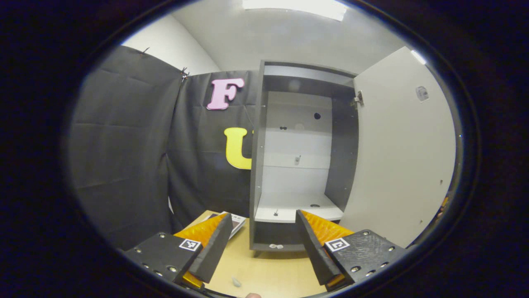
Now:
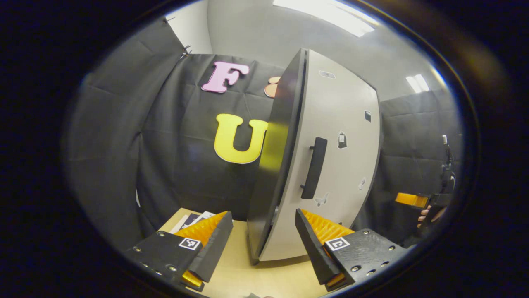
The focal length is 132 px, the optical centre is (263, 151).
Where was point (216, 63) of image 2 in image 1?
[214, 82]
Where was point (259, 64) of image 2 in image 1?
[253, 74]
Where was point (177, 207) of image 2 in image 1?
[203, 210]
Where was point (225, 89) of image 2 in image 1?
[226, 105]
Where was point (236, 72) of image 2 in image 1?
[233, 86]
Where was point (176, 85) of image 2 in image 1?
[185, 108]
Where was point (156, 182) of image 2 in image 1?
[184, 191]
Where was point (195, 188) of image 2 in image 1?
[216, 193]
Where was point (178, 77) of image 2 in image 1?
[184, 101]
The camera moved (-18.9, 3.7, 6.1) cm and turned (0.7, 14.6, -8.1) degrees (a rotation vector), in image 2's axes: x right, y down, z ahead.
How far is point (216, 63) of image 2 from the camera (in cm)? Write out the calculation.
Same point in image 1: (214, 82)
Lens distortion: too large to triangulate
Estimated depth ≈ 78.3 cm
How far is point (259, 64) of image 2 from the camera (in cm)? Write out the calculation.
Same point in image 1: (253, 74)
Lens distortion: too large to triangulate
Estimated depth ≈ 87.8 cm
